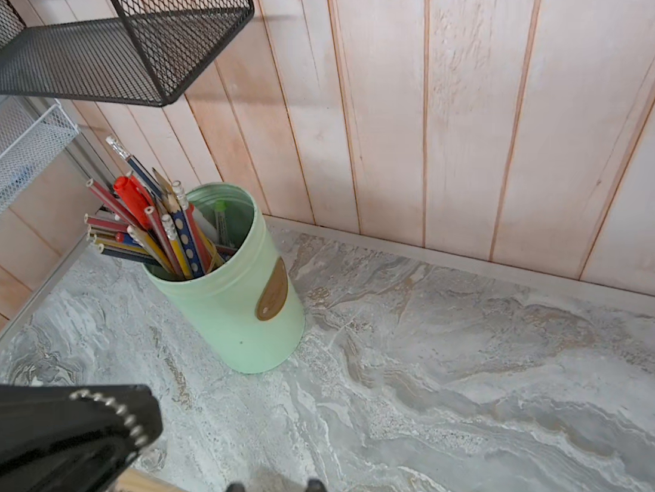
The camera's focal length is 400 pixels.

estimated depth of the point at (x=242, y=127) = 47 cm
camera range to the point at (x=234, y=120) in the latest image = 46 cm
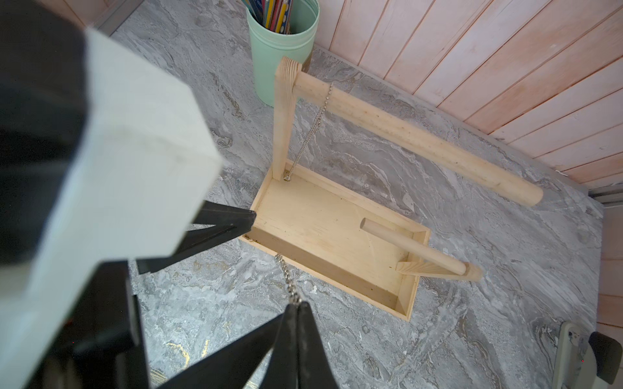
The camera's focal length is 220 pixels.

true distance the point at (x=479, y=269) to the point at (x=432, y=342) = 20 cm
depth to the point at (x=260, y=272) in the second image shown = 37 cm
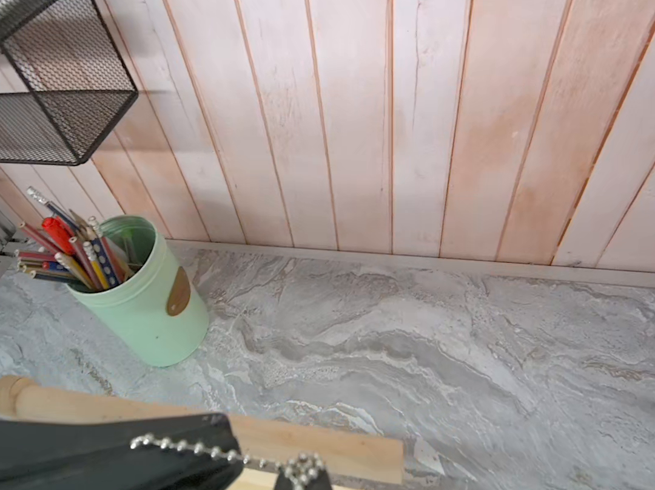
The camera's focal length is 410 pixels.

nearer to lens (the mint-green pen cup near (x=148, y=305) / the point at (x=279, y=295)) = the mint-green pen cup near (x=148, y=305)
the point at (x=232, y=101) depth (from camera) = 45 cm
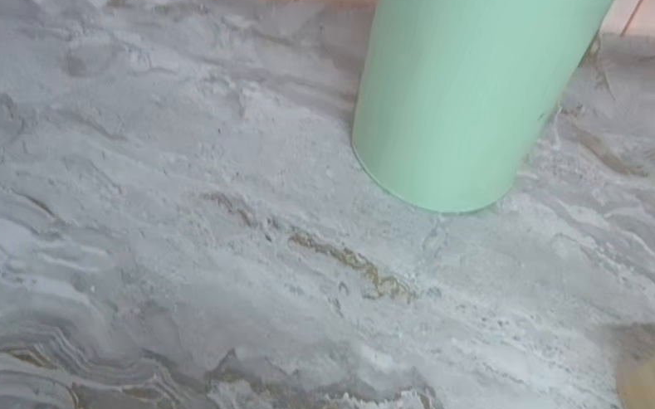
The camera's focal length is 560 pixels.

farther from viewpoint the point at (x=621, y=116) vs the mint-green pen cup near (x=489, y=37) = the point at (x=621, y=116)
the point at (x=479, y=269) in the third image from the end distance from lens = 25 cm
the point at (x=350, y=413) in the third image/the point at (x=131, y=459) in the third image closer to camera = the point at (x=131, y=459) in the third image
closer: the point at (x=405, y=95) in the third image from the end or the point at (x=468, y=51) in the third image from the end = the point at (x=468, y=51) in the third image from the end
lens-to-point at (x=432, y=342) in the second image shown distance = 38 cm
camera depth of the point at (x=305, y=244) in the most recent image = 29 cm
